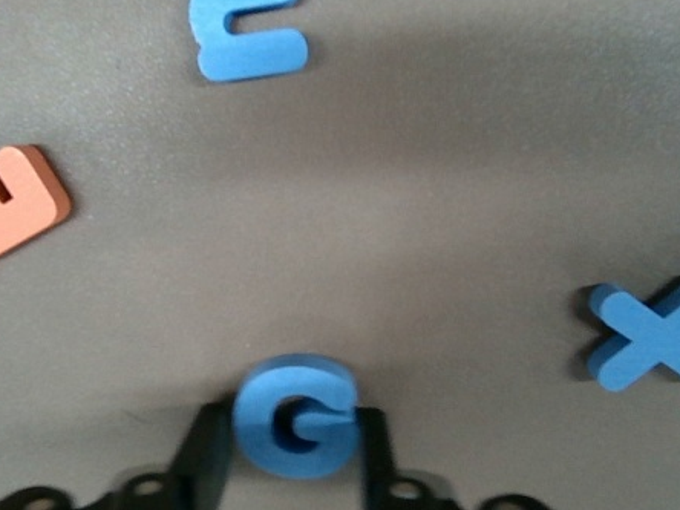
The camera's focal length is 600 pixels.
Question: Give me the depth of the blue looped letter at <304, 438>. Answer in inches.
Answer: The blue looped letter at <304, 438> sits about 6.0 inches away.

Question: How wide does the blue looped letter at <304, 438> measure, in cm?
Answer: That'd be about 3.1 centimeters.

